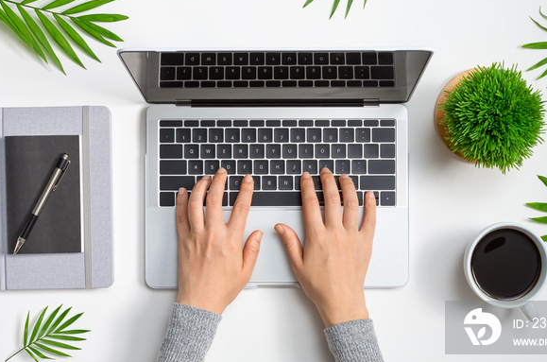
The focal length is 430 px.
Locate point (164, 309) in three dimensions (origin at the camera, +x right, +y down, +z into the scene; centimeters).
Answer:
(-19, 22, 74)

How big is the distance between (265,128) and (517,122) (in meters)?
0.38

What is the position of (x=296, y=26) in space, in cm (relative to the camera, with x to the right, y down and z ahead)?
(4, -26, 74)

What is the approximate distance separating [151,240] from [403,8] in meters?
0.58

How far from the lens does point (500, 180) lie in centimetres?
73

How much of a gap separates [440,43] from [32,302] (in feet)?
2.73

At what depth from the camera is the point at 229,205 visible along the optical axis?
28.4 inches

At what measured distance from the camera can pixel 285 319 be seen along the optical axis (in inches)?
28.8

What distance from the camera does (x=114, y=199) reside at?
0.75 meters

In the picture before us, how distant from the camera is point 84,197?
29.3 inches

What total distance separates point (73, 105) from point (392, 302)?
2.13ft

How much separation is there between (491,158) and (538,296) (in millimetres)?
282

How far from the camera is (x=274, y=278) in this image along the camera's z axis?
28.2 inches

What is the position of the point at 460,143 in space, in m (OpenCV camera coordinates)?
(0.28, -0.06, 0.63)

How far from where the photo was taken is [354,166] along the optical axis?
0.71 metres

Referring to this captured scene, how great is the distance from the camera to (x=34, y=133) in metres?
0.75

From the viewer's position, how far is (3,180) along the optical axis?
75cm

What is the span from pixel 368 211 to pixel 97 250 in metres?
0.46
